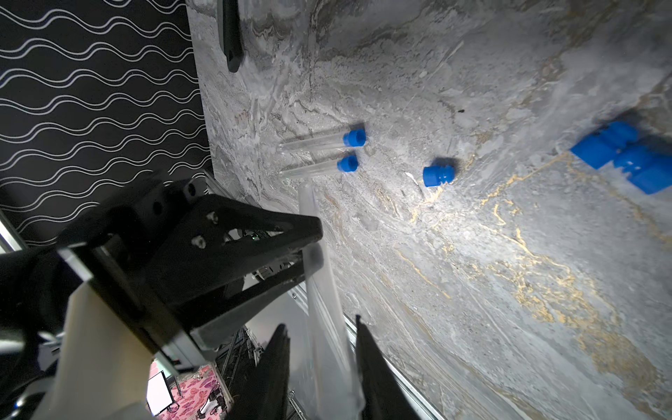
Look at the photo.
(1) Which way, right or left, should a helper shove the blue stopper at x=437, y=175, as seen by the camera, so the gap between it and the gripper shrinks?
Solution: left
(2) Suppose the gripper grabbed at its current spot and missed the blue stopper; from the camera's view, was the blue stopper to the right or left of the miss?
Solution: right
